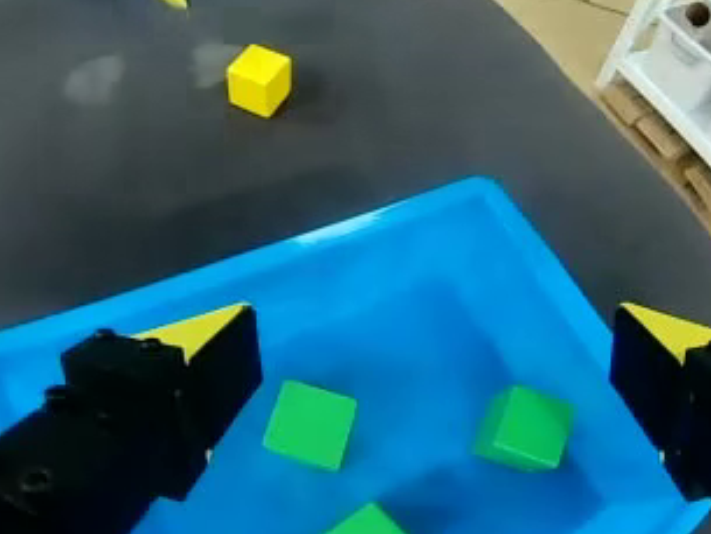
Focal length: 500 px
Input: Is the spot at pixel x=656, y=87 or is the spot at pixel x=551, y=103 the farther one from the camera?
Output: The spot at pixel x=656, y=87
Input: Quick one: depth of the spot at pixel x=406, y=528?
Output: 19.4 cm
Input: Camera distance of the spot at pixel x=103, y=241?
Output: 25.3 cm
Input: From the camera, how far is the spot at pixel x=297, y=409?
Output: 18.2 cm
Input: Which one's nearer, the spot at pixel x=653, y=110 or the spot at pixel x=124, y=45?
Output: The spot at pixel x=124, y=45
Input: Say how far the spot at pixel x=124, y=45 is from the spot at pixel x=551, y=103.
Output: 33.2 cm
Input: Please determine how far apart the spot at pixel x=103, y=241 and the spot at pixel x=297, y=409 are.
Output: 15.1 cm
